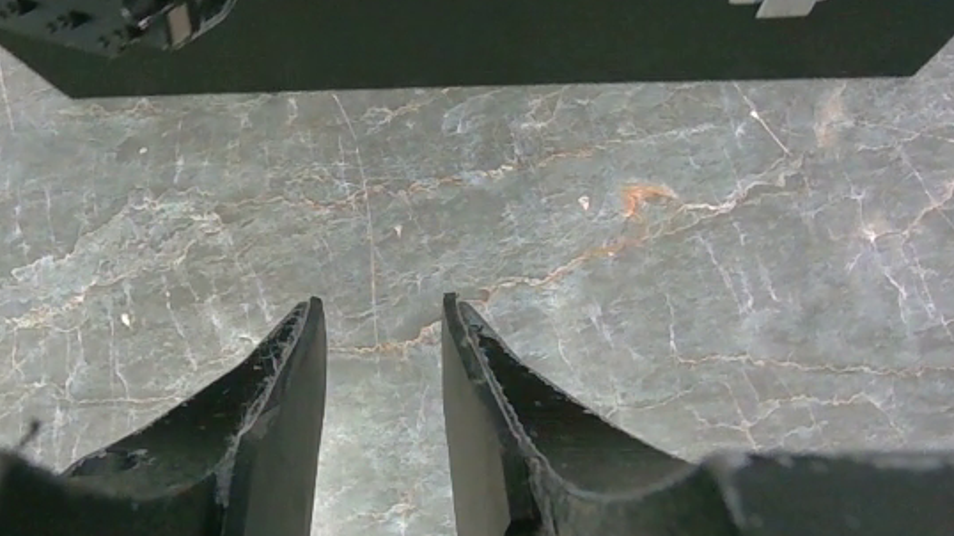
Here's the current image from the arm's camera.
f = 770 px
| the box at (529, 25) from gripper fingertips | 6.1 in |
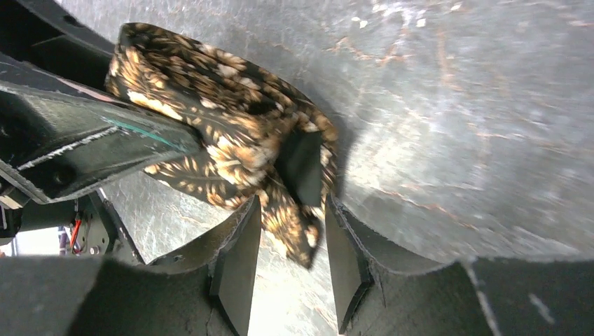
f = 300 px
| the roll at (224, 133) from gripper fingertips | 1.8 in |
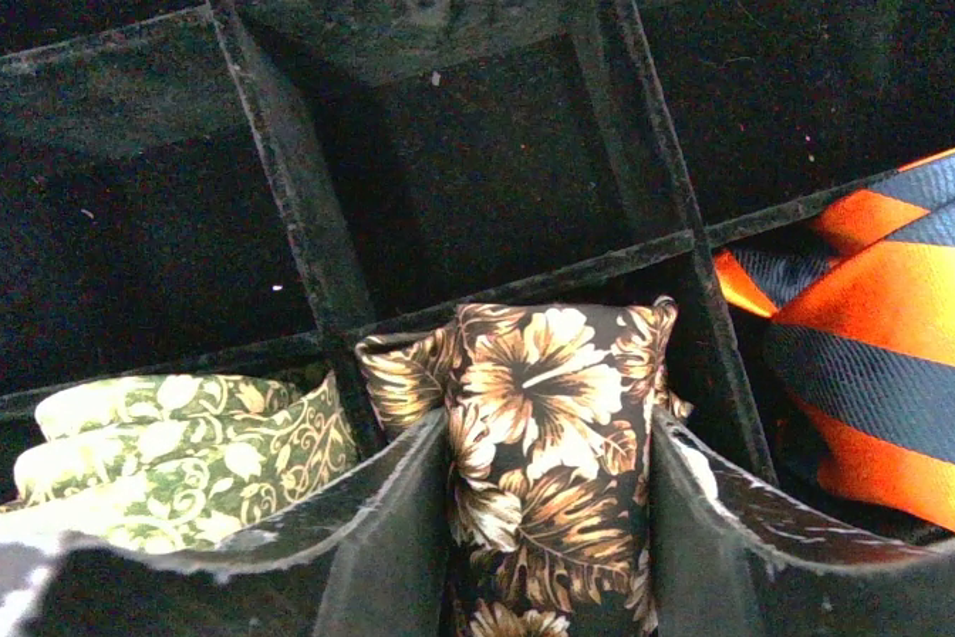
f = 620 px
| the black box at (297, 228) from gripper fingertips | 2.8 in |
